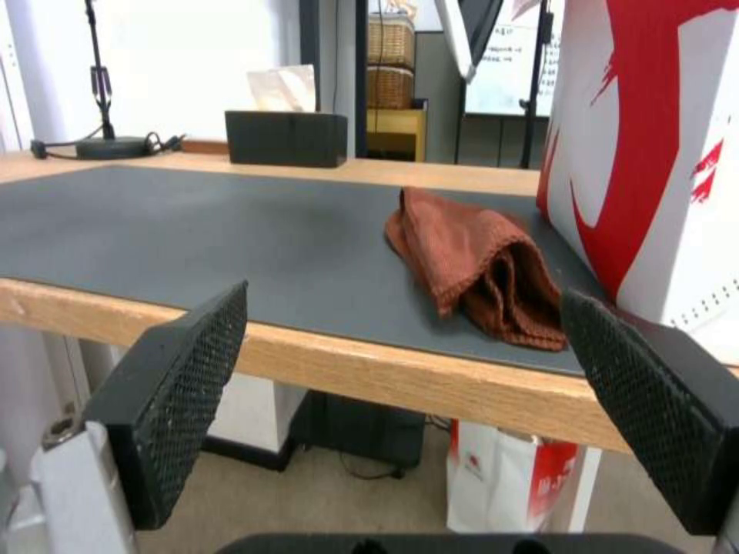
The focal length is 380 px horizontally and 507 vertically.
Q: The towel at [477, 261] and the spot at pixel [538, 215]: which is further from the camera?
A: The spot at pixel [538, 215]
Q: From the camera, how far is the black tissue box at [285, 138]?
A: Approximately 0.739 m
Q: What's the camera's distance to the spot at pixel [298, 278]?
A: Approximately 0.333 m
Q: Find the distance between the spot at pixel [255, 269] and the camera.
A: Approximately 0.348 m
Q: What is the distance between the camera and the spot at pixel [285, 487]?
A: Approximately 1.134 m
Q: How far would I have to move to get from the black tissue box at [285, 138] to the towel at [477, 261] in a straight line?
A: Approximately 0.580 m
